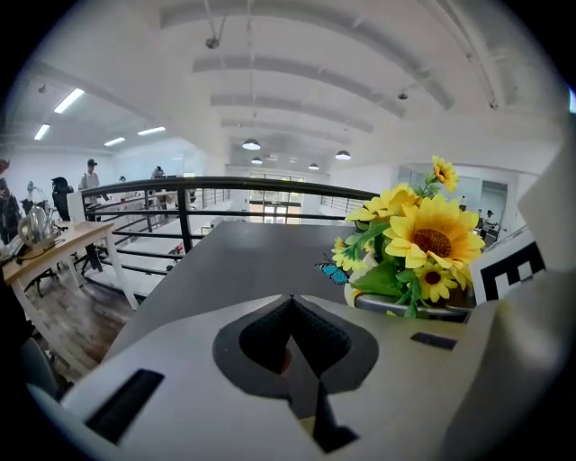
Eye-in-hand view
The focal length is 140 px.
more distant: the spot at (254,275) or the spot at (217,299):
The spot at (254,275).
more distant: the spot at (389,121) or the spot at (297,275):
The spot at (389,121).
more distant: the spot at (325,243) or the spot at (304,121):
The spot at (304,121).
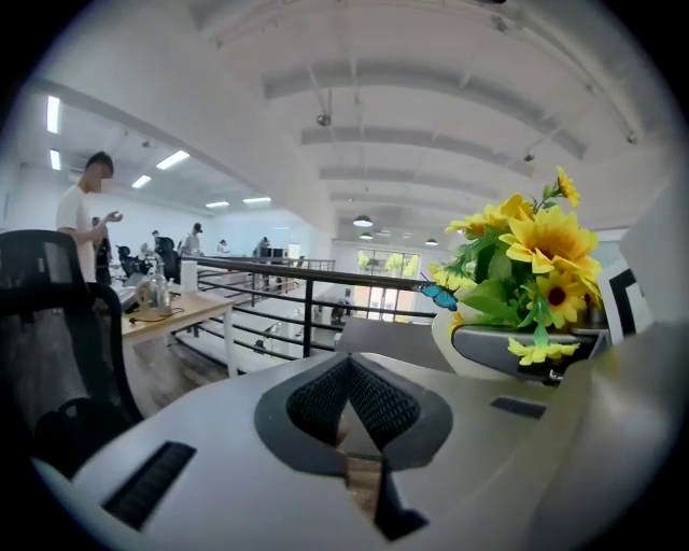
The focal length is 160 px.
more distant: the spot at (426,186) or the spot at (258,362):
The spot at (426,186).
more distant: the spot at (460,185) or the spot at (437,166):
The spot at (460,185).
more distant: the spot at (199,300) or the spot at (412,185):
The spot at (412,185).
